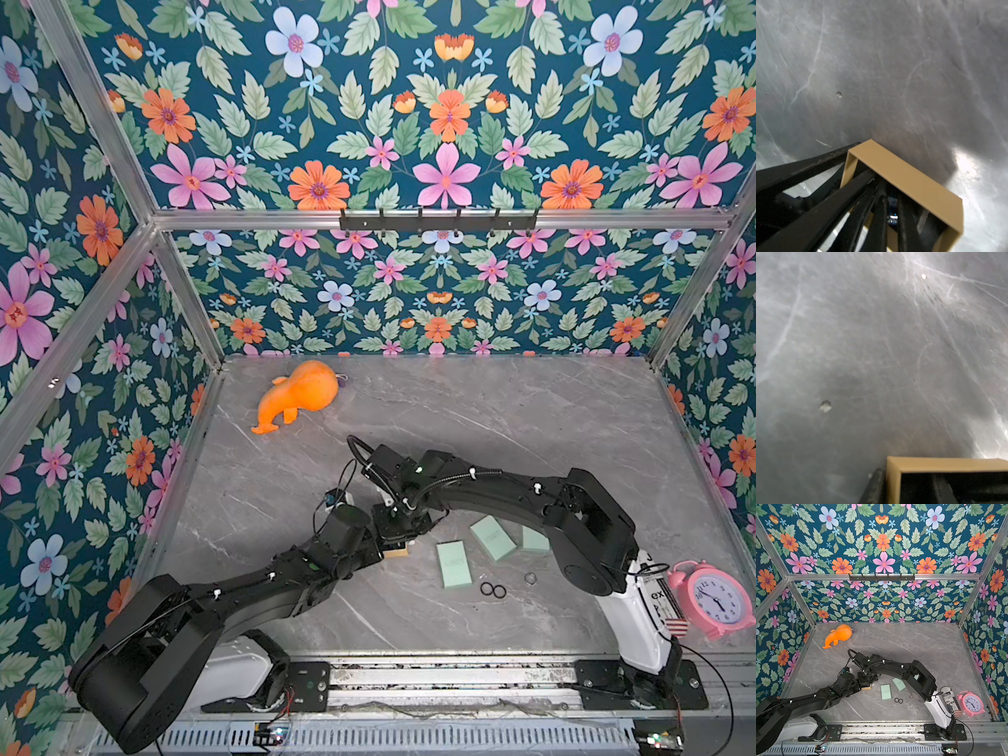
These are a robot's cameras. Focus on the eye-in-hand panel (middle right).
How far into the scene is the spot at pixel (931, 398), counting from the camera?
105 mm
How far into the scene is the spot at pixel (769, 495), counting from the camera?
80 mm
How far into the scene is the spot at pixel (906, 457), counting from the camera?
99 mm
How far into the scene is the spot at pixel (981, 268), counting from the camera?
124 mm
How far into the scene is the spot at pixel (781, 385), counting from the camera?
82 mm
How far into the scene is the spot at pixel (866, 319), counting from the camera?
94 mm
